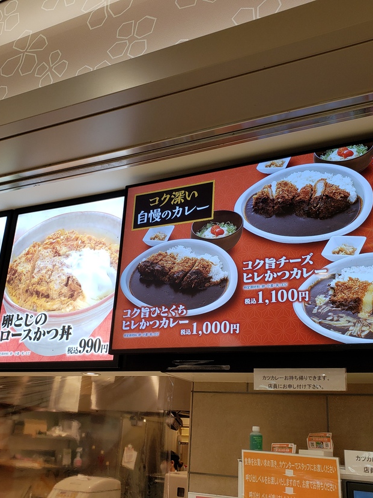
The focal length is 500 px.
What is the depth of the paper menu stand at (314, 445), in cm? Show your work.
Edges: (299, 450), (333, 450)
True size: about 11.2 cm
Apparent size = 333 - 299 = 34 px
Depth = focal length * true size / apparent size = 500 * 11.2 / 34 = 164.7 cm
